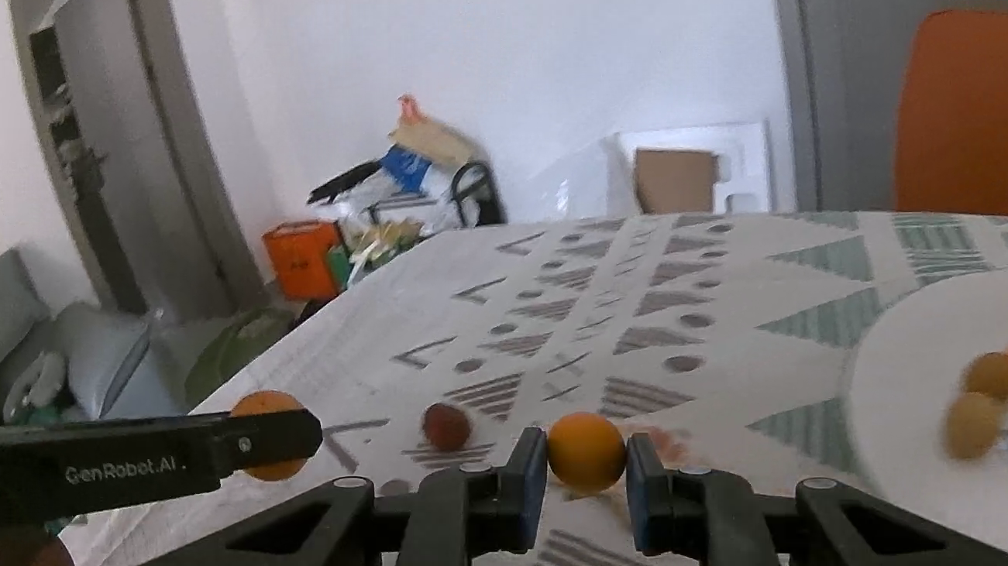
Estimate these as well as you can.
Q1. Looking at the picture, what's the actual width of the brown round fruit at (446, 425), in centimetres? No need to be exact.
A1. 3cm

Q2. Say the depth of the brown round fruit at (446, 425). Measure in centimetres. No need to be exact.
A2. 28cm

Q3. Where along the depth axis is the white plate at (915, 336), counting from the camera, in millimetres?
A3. 240mm

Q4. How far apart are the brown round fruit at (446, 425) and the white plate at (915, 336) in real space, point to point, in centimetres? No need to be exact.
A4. 23cm

